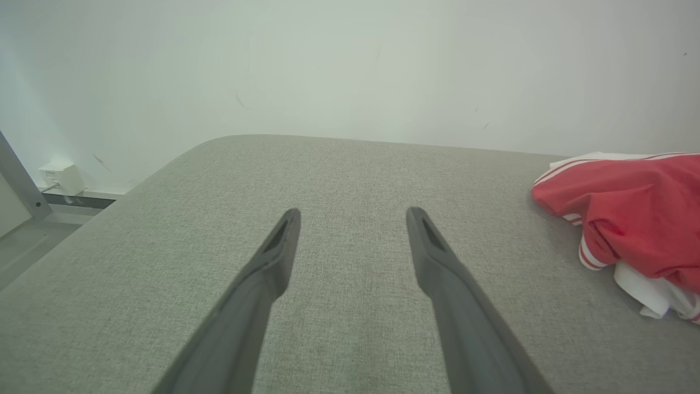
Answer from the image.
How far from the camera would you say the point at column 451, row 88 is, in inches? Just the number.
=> 22.6
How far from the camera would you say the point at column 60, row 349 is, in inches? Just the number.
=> 6.9
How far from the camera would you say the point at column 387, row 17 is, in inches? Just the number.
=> 20.3
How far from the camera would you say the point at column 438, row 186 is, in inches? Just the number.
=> 12.9
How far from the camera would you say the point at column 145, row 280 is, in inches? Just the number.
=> 8.5
